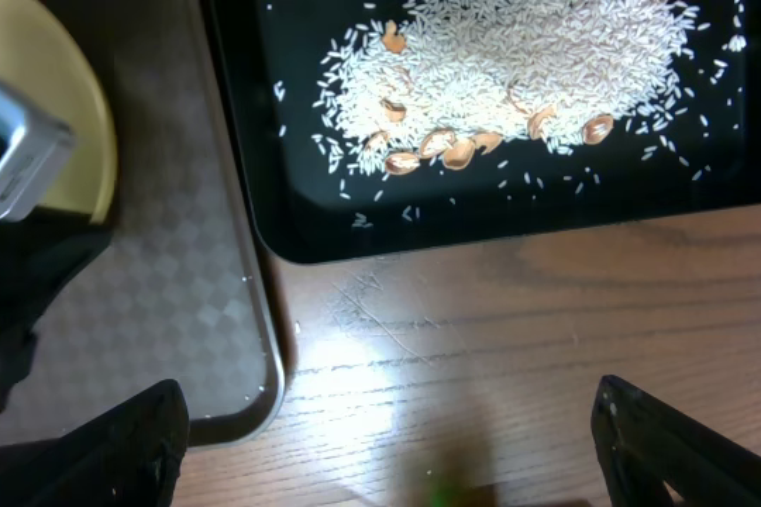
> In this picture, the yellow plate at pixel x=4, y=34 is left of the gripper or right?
left
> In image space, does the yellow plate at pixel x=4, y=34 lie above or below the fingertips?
above
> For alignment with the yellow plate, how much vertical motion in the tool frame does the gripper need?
up 3.0 inches
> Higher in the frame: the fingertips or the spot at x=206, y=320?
the spot at x=206, y=320
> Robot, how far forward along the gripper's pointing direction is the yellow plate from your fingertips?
about 8.1 inches
